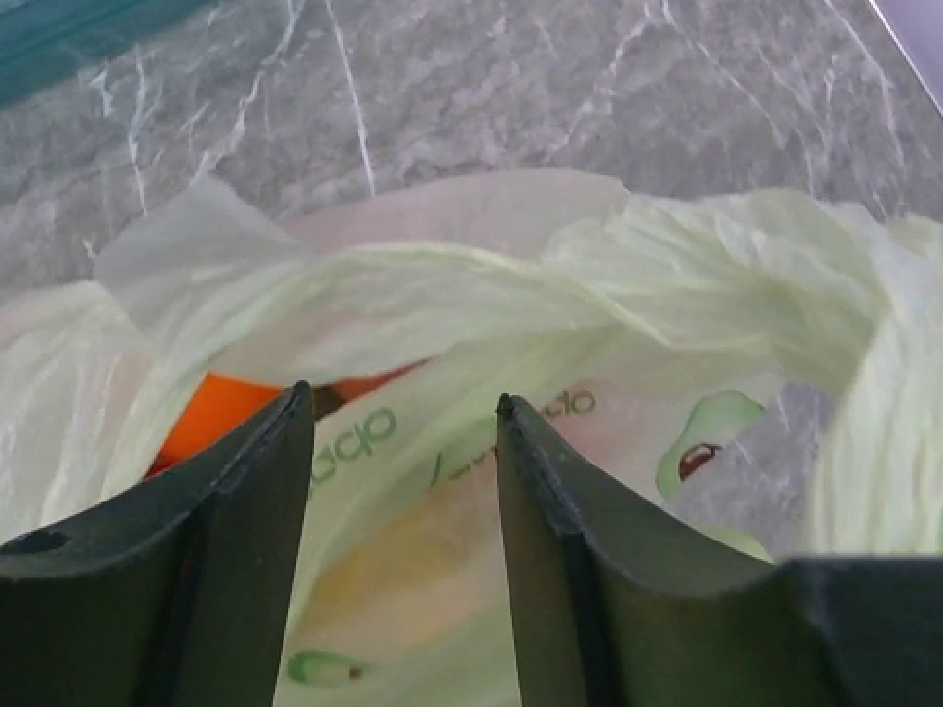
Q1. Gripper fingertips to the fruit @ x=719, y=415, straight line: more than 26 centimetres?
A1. no

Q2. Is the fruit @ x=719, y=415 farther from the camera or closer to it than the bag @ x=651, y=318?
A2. farther

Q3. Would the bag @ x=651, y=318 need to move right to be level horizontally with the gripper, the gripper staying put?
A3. no

